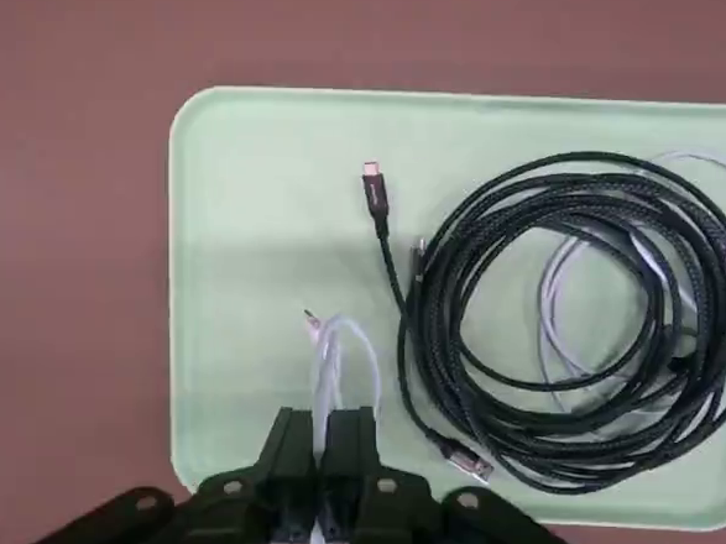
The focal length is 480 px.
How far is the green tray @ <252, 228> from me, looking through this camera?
Approximately 0.301 metres
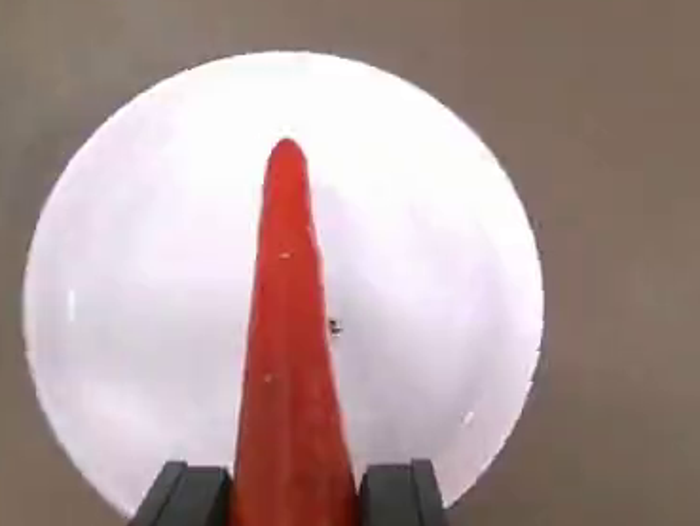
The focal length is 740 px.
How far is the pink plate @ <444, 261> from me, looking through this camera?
Approximately 0.277 metres
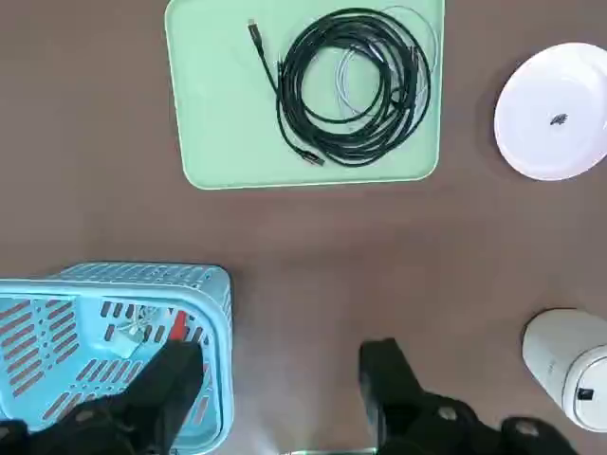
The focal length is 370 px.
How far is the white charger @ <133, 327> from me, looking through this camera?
Approximately 0.607 metres
